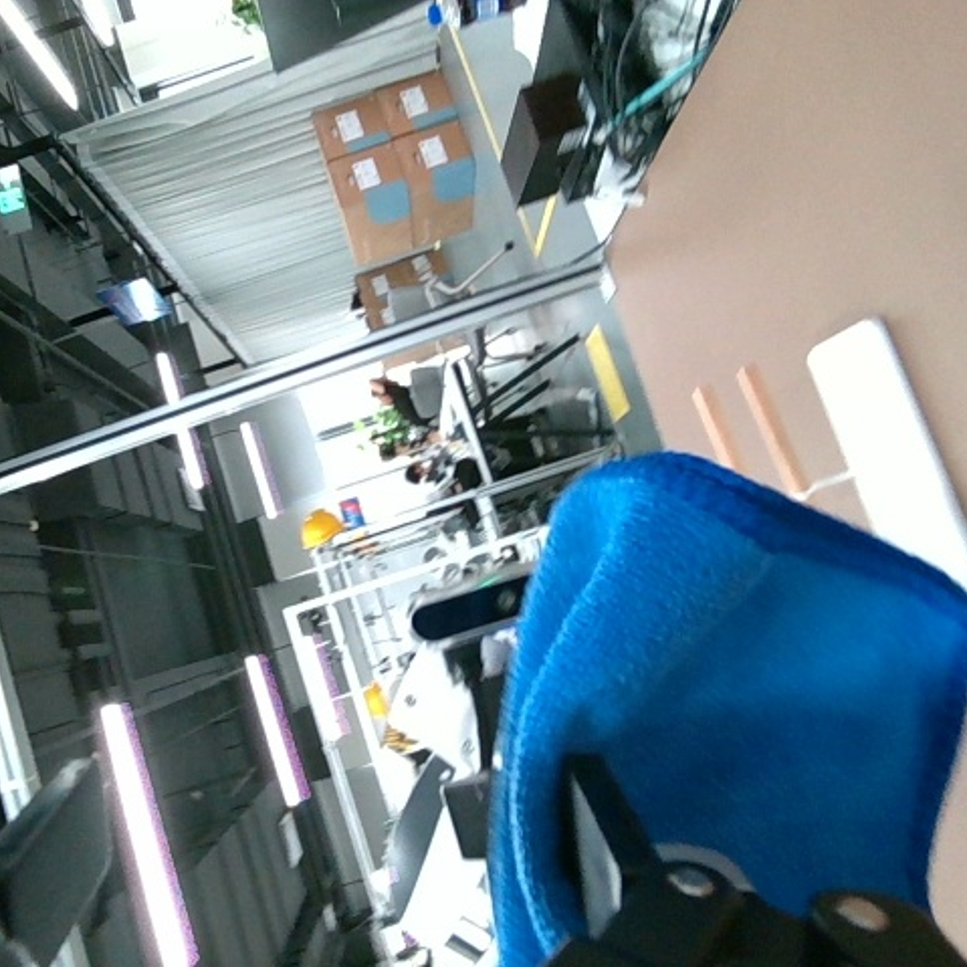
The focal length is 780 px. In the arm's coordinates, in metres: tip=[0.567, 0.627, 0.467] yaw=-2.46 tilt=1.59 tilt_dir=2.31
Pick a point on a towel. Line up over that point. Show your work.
Towel: at (741, 687)
Where the gripper would land: (506, 717)
Gap right in the picture ≈ 0.000 m
Gap up in the picture ≈ 0.016 m
Picture right, in the arm's axes = (cos(yaw), sin(yaw)) = (cos(-2.46), sin(-2.46)) = (-0.777, -0.630)
Picture up, in the arm's axes = (-sin(yaw), cos(yaw)) = (0.630, -0.777)
Move = gap right × picture right + gap up × picture up = 0.000 × (-0.777, -0.630) + 0.016 × (0.630, -0.777) = (0.010, -0.012) m
Target = tip + move = (0.567, 0.627) + (0.010, -0.012) = (0.577, 0.615) m
Length of the move = √(0.010² + (-0.012)²) = 0.016 m
Lined up before the move (within 0.02 m)? 0.016 < 0.02, so yes
